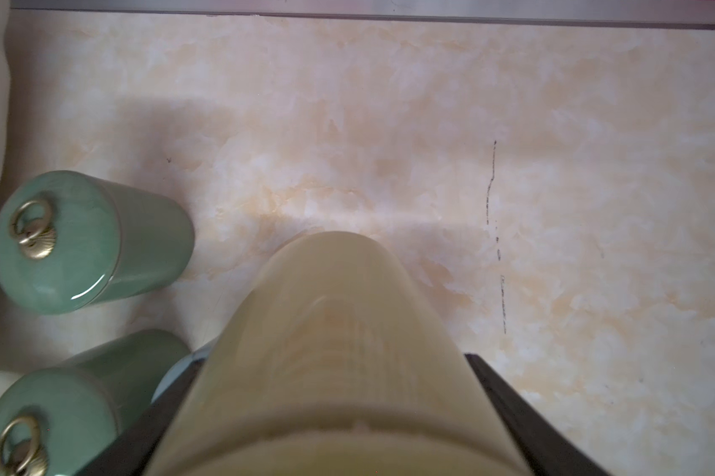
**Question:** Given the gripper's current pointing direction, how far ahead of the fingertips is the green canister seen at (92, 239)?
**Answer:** approx. 7.6 cm

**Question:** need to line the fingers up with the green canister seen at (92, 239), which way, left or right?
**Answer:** left

